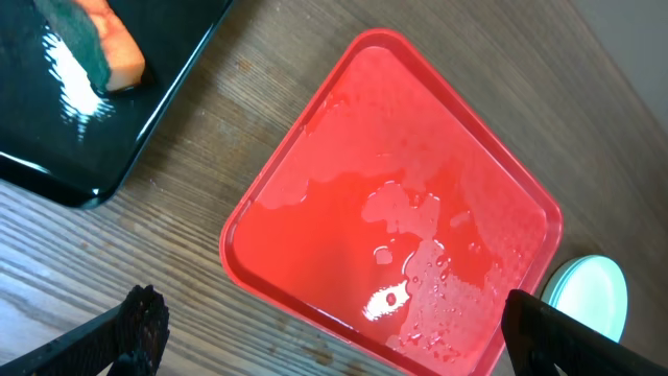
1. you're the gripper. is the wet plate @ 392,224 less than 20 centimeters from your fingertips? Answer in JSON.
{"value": false}
